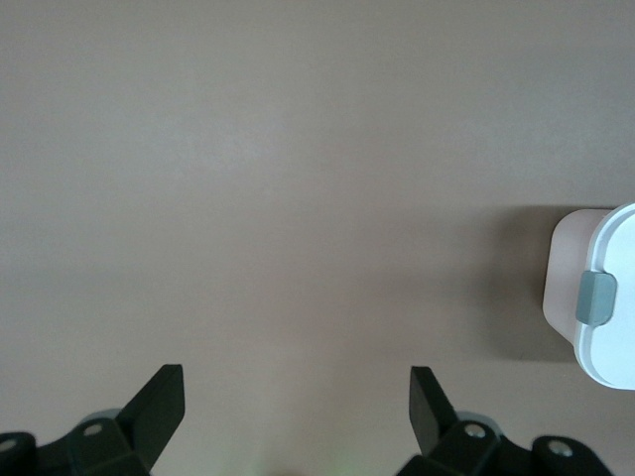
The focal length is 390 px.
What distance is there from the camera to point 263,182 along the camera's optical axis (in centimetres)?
60.3

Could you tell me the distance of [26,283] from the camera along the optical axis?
0.644 meters

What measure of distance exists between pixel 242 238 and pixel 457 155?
36.0 cm

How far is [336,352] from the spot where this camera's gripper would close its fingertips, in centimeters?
49.8

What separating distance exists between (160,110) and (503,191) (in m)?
0.545

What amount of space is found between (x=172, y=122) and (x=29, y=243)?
318 mm

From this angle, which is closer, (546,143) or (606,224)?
(606,224)

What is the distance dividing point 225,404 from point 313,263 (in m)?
0.296

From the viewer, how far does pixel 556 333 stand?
0.626 meters

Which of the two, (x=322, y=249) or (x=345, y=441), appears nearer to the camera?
(x=322, y=249)

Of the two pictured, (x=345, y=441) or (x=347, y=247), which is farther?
(x=345, y=441)

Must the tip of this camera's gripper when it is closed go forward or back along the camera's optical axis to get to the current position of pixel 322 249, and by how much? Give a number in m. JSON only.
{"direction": "forward", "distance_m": 0.453}

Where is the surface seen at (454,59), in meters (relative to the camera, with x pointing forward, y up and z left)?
(0.564, 0.269, -0.198)

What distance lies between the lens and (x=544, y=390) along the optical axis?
2.108 feet

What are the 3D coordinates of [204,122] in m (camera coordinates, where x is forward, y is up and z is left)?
(0.591, 0.185, 0.179)

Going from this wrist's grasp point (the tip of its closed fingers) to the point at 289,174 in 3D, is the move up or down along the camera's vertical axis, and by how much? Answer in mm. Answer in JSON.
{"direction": "up", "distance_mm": 169}

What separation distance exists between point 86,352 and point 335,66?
2.068 ft

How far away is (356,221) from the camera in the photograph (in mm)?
608

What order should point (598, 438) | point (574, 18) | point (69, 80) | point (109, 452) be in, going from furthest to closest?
1. point (598, 438)
2. point (69, 80)
3. point (574, 18)
4. point (109, 452)

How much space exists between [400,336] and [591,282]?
28.6 cm

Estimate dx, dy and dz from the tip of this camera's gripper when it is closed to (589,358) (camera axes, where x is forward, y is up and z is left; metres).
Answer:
(0.306, -0.081, -0.343)

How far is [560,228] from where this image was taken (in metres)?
0.566

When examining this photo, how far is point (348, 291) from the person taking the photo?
62.7 centimetres

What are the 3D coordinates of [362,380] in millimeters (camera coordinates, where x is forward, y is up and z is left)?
(652, -235, -71)

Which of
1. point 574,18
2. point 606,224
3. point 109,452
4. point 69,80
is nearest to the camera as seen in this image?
point 109,452

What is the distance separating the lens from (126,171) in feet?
1.993

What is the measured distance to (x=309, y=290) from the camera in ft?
2.065
